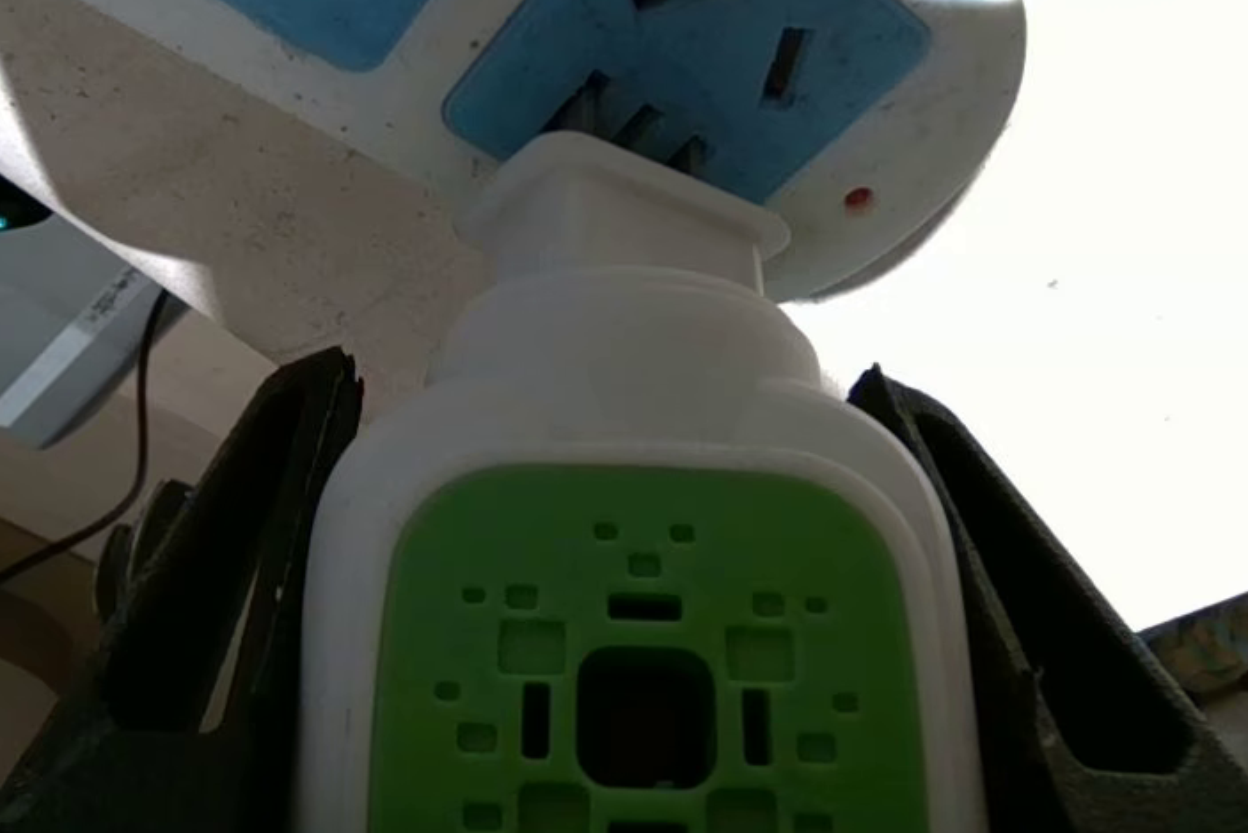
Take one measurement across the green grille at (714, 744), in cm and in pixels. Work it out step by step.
Real span: about 3.8 cm
Opposite edges: (373, 744), (920, 744)
Span in pixels = 920 - 373 = 547 px
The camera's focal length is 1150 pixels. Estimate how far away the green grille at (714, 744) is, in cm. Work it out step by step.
Distance = focal length * real span / span in pixels = 1150 * 3.8 / 547 = 8.0 cm
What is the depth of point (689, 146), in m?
0.13
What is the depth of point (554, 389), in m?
0.09
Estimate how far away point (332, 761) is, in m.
0.08
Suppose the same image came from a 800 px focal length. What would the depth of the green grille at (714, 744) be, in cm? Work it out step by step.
Distance = focal length * real span / span in pixels = 800 * 3.8 / 547 = 5.6 cm
